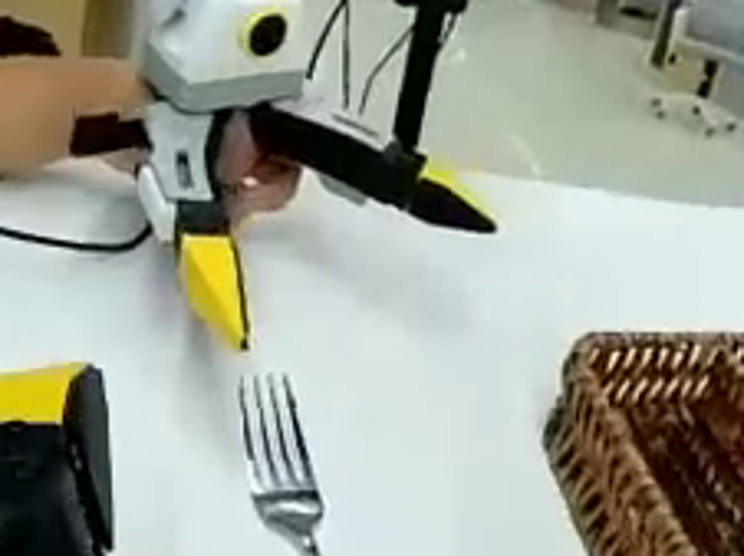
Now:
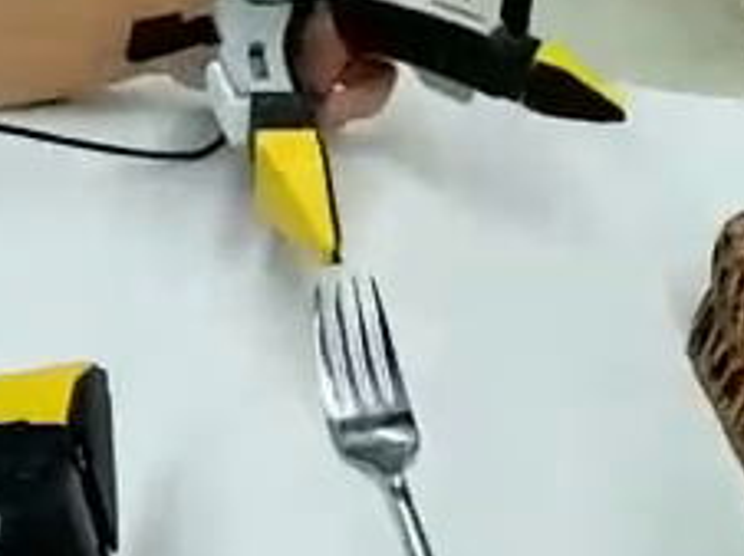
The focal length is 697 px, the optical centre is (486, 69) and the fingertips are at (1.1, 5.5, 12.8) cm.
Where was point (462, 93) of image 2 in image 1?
[356, 197]
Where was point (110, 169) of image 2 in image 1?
[48, 259]
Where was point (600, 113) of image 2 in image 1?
[475, 224]
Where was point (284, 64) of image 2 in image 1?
[205, 170]
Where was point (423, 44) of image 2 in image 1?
[324, 152]
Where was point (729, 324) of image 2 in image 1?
[573, 425]
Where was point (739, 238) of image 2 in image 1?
[584, 356]
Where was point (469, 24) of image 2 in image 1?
[364, 140]
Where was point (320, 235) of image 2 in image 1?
[233, 328]
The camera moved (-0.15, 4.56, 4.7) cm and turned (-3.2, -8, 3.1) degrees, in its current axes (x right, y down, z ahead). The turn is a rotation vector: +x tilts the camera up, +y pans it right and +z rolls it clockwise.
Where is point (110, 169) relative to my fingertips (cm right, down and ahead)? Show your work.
In image 1: (48, 259)
Lens distortion: too large to triangulate
Depth by eye ≈ 30.3 cm
Right of the camera ≈ -18.4 cm
Down from the camera ≈ 4.9 cm
Offset = (right, down, depth) - fingertips = (-18.4, 4.9, 30.3) - (1.1, 5.5, 12.8) = (-19.5, -0.6, 17.5) cm
Between the fingers? no
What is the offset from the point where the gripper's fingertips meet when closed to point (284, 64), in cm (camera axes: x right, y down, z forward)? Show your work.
In image 1: (205, 170)
Lens distortion: too large to triangulate
Depth by eye ≈ 25.9 cm
Right of the camera ≈ -7.7 cm
Down from the camera ≈ -0.2 cm
Offset = (right, down, depth) - fingertips = (-7.7, -0.2, 25.9) - (1.1, 5.5, 12.8) = (-8.8, -5.7, 13.1) cm
Between the fingers? no
